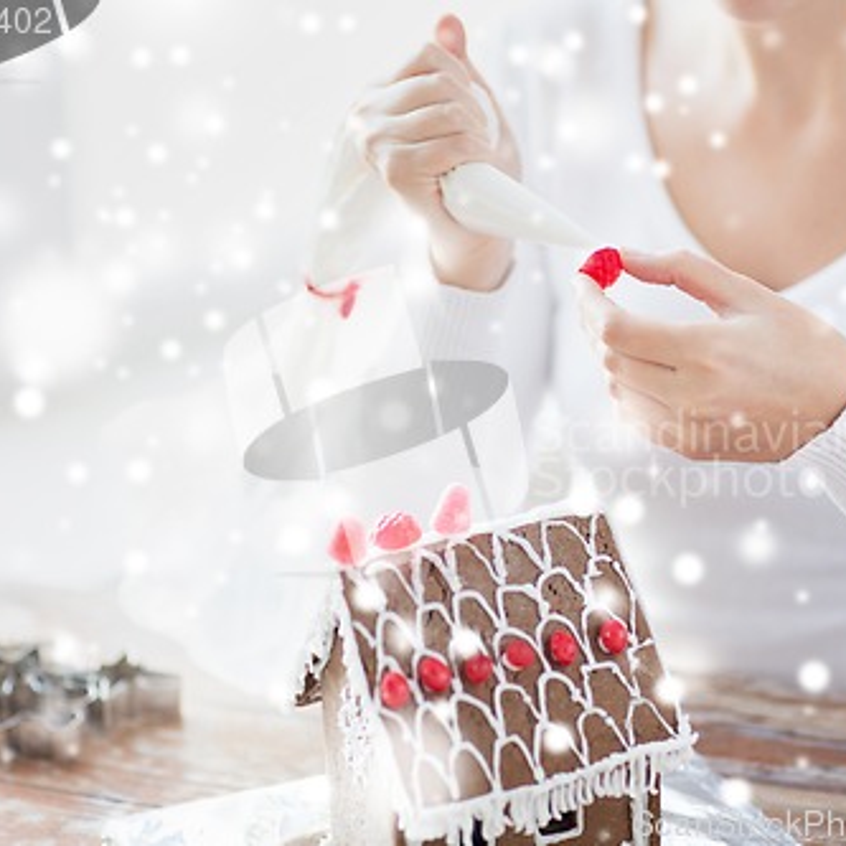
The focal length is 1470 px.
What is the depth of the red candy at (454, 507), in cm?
84.6
